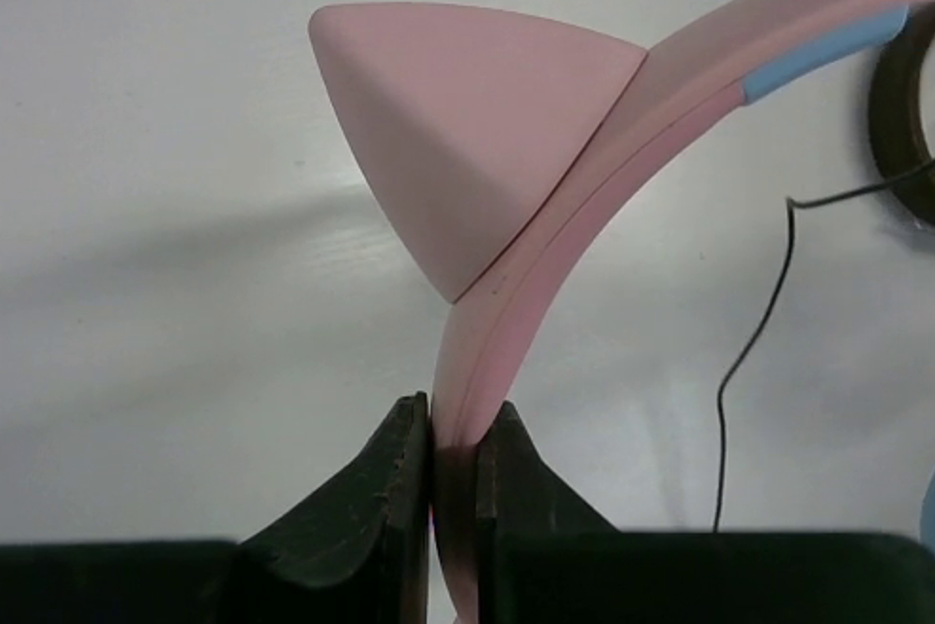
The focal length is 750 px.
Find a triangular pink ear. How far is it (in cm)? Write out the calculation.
Location: (469, 107)
Edge pixels: (324, 8), (556, 183)
Span in pixels = sqrt((556 - 324)^2 + (183 - 8)^2) = 291 px
True span ≈ 4.4 cm
Distance from the camera = focal length * true span / span in pixels = 750 * 4.4 / 291 = 11.3 cm
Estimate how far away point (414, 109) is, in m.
0.11
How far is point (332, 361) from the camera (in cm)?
33.3
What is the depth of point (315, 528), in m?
0.09
